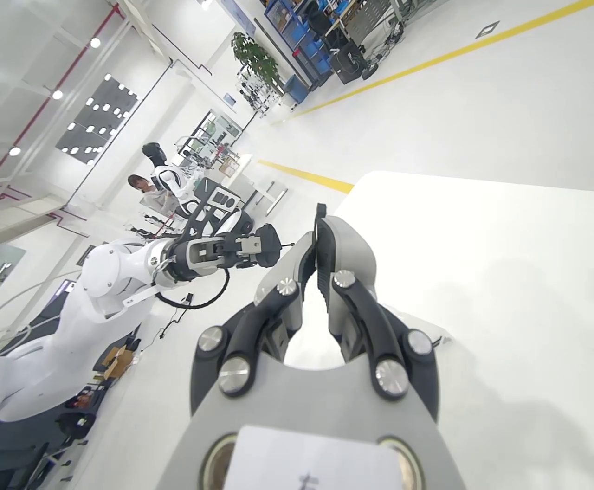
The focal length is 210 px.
From the surface at 106,48, how far is the surface at 223,303 (cm)? Return JSON.
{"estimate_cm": 767}
What depth does the camera see the surface at 350,126 at (cm)? Return JSON.
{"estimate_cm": 259}
Could you work out the distance between the surface at 350,126 and the surface at 407,86 (cm)? Return JSON.
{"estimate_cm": 71}
Depth estimate for the surface at 496,286, please. [cm] Return JSON.
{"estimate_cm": 28}
